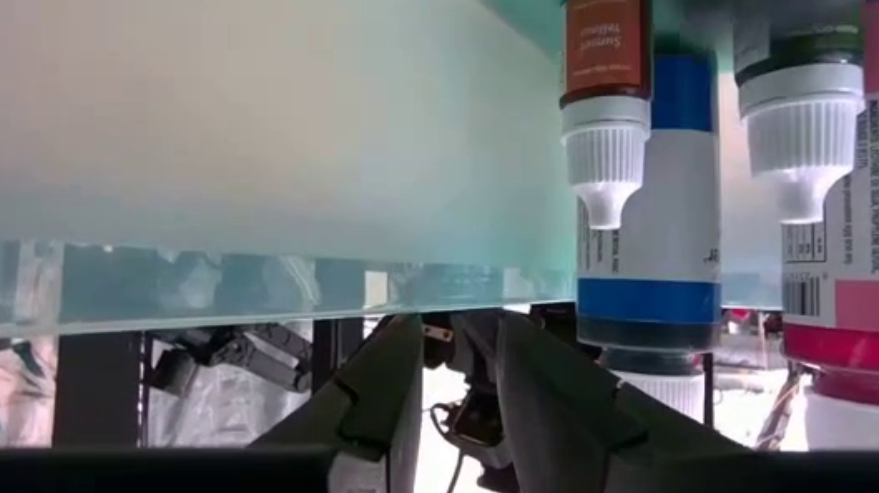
Q1. distance camera the white cap @ column 803, row 100
A1. 0.087 metres.

Q2. Length of the white cap @ column 803, row 100?
A2. 0.026 metres.

